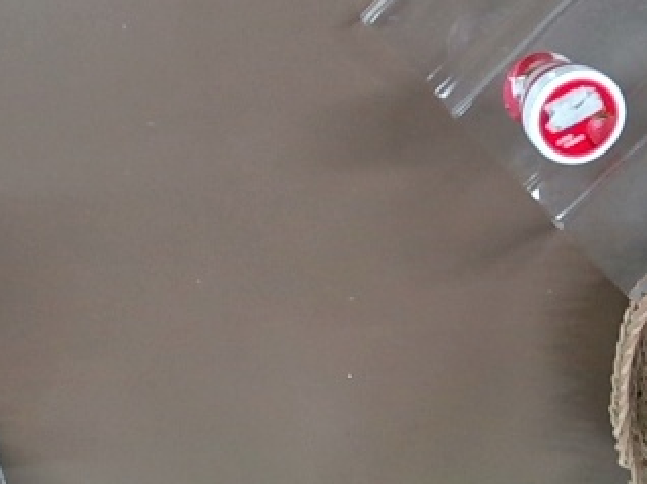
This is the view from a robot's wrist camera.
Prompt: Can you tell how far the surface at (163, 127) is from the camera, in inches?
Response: 24.1 inches

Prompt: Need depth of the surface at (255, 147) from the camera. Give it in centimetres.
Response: 61.7 centimetres

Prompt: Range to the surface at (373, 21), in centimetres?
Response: 58.3 centimetres

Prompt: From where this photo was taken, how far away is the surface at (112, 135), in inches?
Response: 24.1 inches

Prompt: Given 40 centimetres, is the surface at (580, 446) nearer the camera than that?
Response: no

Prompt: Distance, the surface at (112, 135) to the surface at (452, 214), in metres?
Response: 0.270 metres

